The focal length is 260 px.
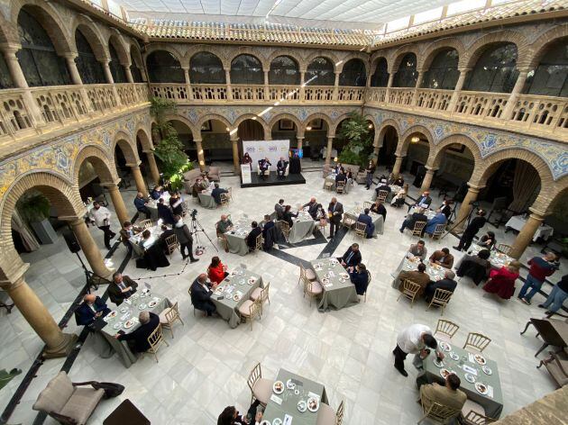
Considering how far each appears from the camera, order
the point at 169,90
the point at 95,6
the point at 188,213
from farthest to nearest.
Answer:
the point at 169,90 > the point at 188,213 > the point at 95,6

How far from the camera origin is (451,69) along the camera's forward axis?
41.3 ft

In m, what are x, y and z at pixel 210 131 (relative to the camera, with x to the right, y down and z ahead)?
(-5.69, -6.32, 19.88)

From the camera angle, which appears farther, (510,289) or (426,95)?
(426,95)

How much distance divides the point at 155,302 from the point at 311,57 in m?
15.8

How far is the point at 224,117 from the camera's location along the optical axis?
1645 centimetres

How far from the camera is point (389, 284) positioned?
8656 mm

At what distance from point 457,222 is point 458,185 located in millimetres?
5317

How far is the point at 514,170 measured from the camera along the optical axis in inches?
537

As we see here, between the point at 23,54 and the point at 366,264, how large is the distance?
484 inches

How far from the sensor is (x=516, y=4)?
9164 mm

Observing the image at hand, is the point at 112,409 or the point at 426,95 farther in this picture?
the point at 426,95

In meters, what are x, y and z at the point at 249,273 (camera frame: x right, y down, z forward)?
(-1.06, 1.85, 7.82)

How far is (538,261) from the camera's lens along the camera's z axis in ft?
25.1

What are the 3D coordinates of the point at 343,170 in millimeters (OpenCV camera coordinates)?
(3824, -2674, 16375)

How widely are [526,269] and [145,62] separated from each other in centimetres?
2060

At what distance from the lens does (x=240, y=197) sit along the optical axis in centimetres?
1476

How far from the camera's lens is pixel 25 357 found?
6430 millimetres

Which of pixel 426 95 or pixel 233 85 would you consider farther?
pixel 233 85

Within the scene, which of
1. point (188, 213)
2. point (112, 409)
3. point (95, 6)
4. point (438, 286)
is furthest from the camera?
point (188, 213)

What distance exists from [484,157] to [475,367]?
8.53 meters

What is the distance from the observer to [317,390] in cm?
481

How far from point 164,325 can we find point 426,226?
10.5 m
